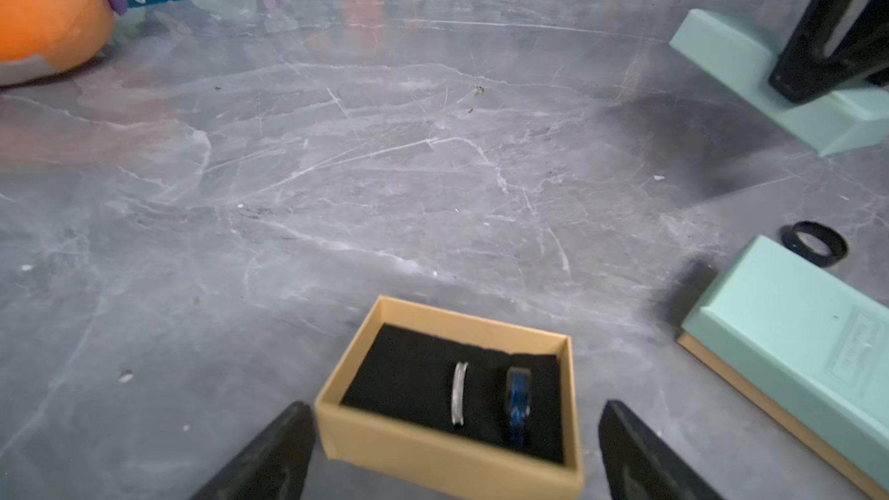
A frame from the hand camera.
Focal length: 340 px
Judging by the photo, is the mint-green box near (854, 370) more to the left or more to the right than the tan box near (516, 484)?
right

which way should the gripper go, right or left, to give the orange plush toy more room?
right

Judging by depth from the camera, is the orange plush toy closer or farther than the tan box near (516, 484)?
farther

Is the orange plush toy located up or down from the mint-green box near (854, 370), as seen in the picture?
up

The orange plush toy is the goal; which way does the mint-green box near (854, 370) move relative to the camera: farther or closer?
farther

